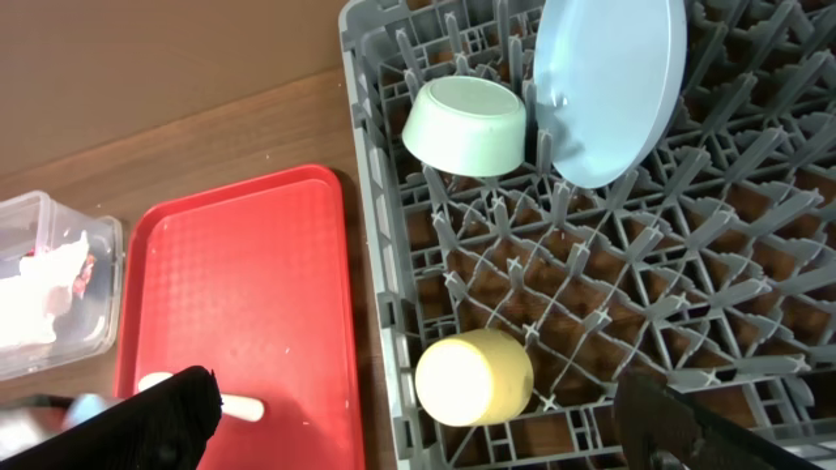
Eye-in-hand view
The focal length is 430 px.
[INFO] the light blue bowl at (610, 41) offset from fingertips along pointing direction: 29.5 cm
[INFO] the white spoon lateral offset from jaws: Left 18.2 cm
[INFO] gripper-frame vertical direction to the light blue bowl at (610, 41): Up
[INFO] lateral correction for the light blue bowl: Right
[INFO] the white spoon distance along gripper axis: 25.5 cm
